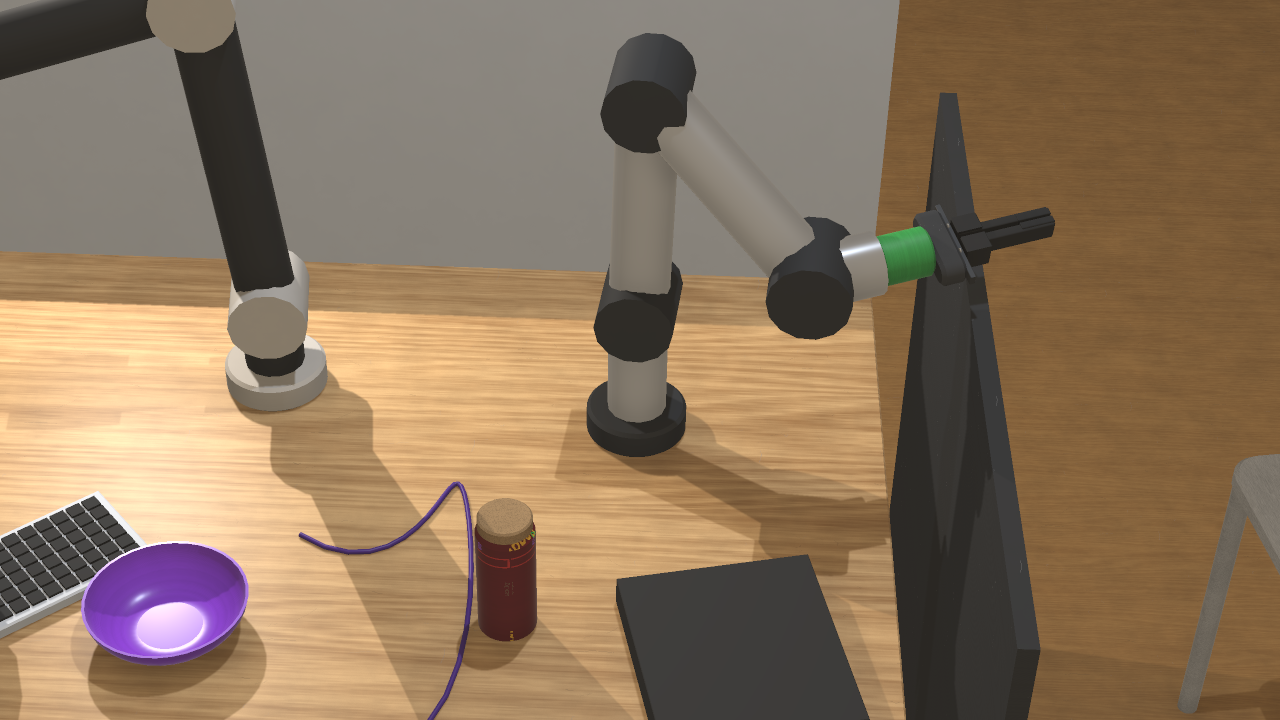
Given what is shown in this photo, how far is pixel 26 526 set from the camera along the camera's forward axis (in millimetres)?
2347

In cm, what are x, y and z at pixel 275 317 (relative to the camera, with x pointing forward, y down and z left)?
(245.0, -4.8, 41.1)

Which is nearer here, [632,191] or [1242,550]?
[632,191]

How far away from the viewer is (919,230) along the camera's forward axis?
2226 millimetres

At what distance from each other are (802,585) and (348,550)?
49.0 cm

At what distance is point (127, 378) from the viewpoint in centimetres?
256.9

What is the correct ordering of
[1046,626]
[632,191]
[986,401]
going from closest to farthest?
[986,401]
[632,191]
[1046,626]

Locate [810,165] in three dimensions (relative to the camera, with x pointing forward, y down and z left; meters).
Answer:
(2.751, -0.247, -0.216)

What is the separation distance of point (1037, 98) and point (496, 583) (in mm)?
2578

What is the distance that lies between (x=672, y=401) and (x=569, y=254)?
0.420 metres

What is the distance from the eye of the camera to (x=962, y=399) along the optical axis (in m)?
2.286

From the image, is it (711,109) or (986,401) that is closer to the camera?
(986,401)

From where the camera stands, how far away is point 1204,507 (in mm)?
3489

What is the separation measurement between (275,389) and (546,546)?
390mm

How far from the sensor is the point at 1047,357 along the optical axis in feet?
12.420

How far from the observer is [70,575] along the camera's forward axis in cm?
228.5

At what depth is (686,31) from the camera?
2.637 meters

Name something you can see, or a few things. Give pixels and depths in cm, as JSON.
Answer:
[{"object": "bowl", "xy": [165, 602], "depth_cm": 227.5}]
